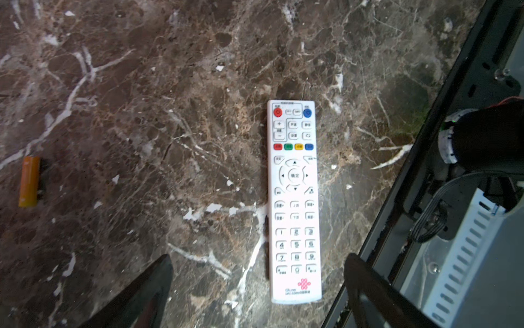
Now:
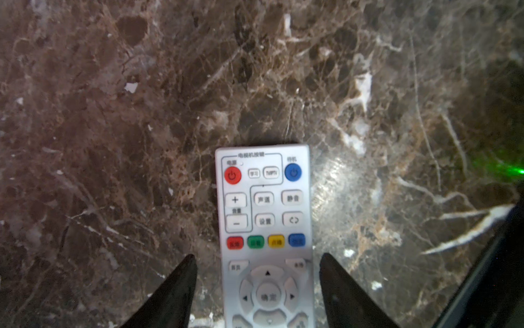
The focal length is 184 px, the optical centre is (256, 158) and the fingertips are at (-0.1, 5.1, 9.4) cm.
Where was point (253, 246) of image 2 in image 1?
[287, 148]
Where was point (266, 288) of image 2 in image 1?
[294, 170]
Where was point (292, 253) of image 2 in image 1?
[307, 153]
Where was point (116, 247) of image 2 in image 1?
[200, 158]
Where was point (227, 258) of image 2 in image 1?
[274, 155]
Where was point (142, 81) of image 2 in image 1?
[226, 65]
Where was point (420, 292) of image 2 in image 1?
[372, 191]
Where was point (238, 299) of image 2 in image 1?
[278, 178]
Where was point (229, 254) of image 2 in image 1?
[275, 152]
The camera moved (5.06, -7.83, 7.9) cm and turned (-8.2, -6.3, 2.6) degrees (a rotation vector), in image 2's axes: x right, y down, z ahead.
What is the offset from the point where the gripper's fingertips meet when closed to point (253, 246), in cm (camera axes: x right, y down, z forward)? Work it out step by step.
In image 1: (287, 148)
Lens distortion: small
With the camera's turn undone = (287, 148) rotated by (8.2, 6.3, -2.6) degrees = (308, 119)
Parallax in y = 119 − 246 = -127 px
Pixels from centre = 119 − 158 = -39 px
Depth = (focal length × move down − pixels from centre × move ahead) / parallax = (184 × (-7.83) − (-39) × 7.9) / (-127) = (-1440.72 − (-308.1)) / (-127) = -1132.62 / (-127) = 8.9 cm
Right of the camera ≈ -0.2 cm
Down from the camera ≈ 4.0 cm
From the fingertips = (right, down, depth) − fingertips = (-0.2, 4.0, 8.9) − (-0.1, 5.1, 9.4) = (-0.1, -1.1, -0.5) cm
Between the fingers? maybe
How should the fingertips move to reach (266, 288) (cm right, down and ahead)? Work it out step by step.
In image 1: (294, 170)
Lens distortion: small
With the camera's turn undone = (294, 170) rotated by (8.2, 6.3, -2.6) degrees = (316, 141)
Parallax in y = 141 − 288 = -147 px
Pixels from centre = 141 − 158 = -17 px
Depth = (focal length × move down − pixels from centre × move ahead) / parallax = (184 × (-7.83) − (-17) × 7.9) / (-147) = (-1440.72 − (-134.3)) / (-147) = -1306.42 / (-147) = 8.9 cm
Right of the camera ≈ 0.5 cm
Down from the camera ≈ 5.9 cm
From the fingertips = (right, down, depth) − fingertips = (0.5, 5.9, 8.9) − (-0.1, 5.1, 9.4) = (0.6, 0.8, -0.5) cm
Between the fingers? yes
